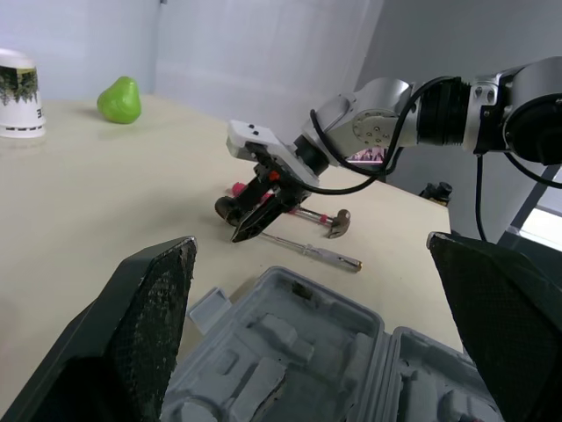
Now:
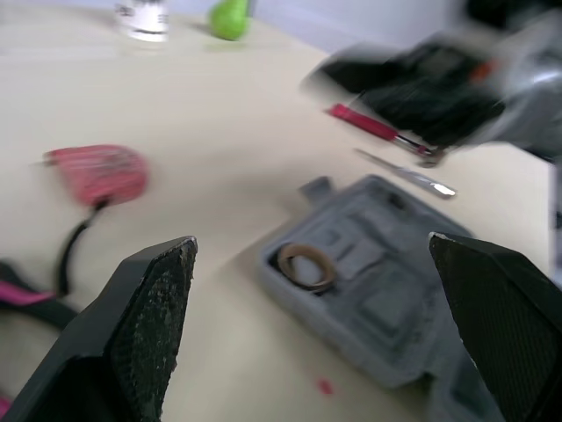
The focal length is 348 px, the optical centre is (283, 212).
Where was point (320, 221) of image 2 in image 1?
[214, 343]
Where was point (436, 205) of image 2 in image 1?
[343, 286]
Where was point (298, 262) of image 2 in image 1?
[184, 412]
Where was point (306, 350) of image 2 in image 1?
out of view
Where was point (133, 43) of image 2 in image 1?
[7, 142]
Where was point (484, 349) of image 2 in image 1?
on the gripper
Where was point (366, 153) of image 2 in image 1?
[269, 235]
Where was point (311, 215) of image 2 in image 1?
[203, 339]
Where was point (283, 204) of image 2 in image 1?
hidden
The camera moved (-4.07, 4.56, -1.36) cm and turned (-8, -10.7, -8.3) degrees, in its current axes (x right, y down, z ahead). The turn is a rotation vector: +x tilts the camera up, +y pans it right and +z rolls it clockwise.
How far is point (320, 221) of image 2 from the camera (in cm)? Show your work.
Same point in image 1: (214, 343)
Lens distortion: small
Without the rotation = (214, 343) rotated by (8, 10.7, 8.3) degrees = (268, 282)
Disparity in y = 282 − 221 = 61 px
Pixels from centre = 282 − 212 = 70 px
Depth = (focal length × move down − pixels from centre × move ahead) / disparity = (348 × 4.56 − 70 × (-1.36)) / 61 = (1586.88 − (-95.2)) / 61 = 1682.08 / 61 = 27.6 cm
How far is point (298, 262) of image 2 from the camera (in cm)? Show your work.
Same point in image 1: (184, 412)
Lens distortion: small
Without the rotation = (184, 412) rotated by (8, 10.7, 8.3) degrees = (234, 336)
Disparity in y = 336 − 262 = 74 px
Pixels from centre = 336 − 212 = 124 px
Depth = (focal length × move down − pixels from centre × move ahead) / disparity = (348 × 4.56 − 124 × (-1.36)) / 74 = (1586.88 − (-168.64)) / 74 = 1755.52 / 74 = 23.7 cm
